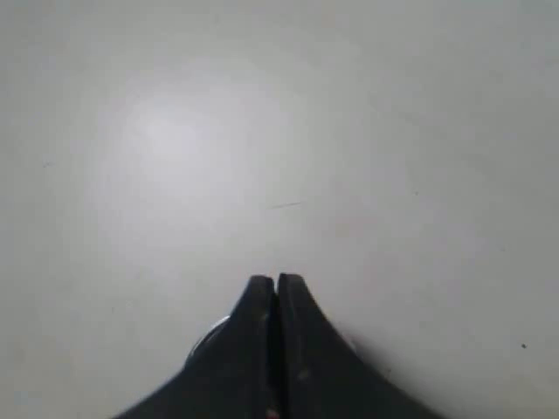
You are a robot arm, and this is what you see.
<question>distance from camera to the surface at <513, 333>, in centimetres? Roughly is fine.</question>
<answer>Its depth is about 21 cm.</answer>
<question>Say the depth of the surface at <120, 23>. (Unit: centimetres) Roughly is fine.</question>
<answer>Approximately 36 cm.</answer>
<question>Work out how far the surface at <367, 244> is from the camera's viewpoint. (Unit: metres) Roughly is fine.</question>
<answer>Maybe 0.25 m.</answer>
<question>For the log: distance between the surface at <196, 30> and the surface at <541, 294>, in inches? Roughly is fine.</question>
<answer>That's roughly 11 in.</answer>
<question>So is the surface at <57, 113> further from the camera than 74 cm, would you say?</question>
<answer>no</answer>
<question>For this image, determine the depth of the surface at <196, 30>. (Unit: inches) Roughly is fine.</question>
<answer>The camera is 13 in from the surface at <196, 30>.</answer>
